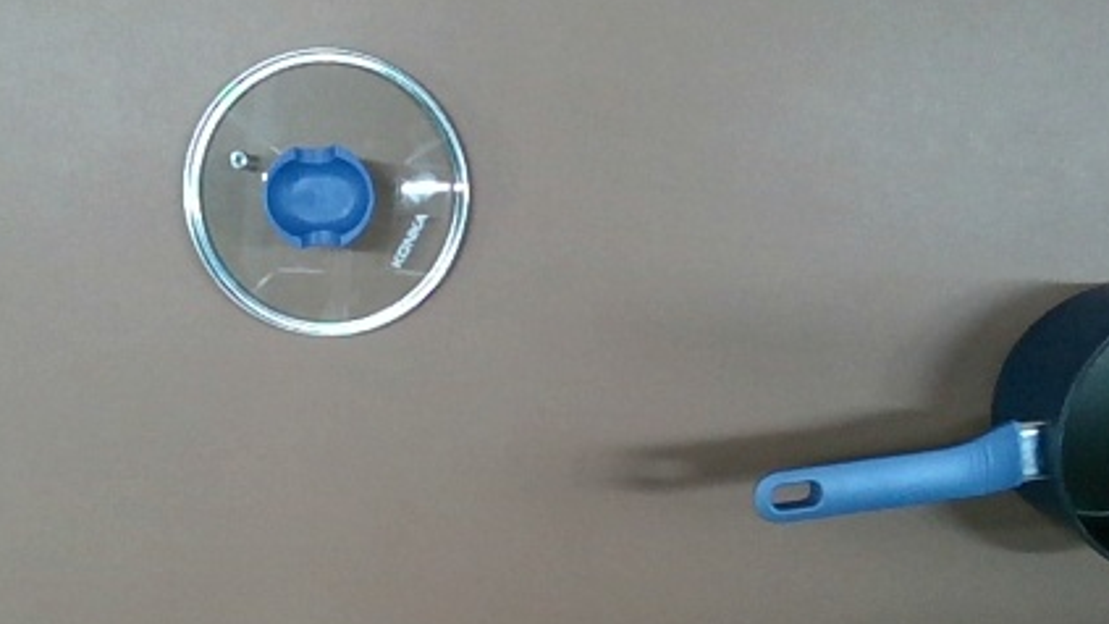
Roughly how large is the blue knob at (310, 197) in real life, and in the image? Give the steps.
Real span ≈ 6.0 cm
Opposite edges: (266, 197), (373, 197)
Apparent span = 373 - 266 = 107 px
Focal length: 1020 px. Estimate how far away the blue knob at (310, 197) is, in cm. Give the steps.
Distance = focal length · real span / apparent span = 1020 · 6.0 / 107 = 57.2 cm
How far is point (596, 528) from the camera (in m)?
0.661
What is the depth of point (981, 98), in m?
0.611
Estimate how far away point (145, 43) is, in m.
0.605
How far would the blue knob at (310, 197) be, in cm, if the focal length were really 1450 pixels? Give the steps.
Distance = focal length · real span / apparent span = 1450 · 6.0 / 107 = 81.3 cm
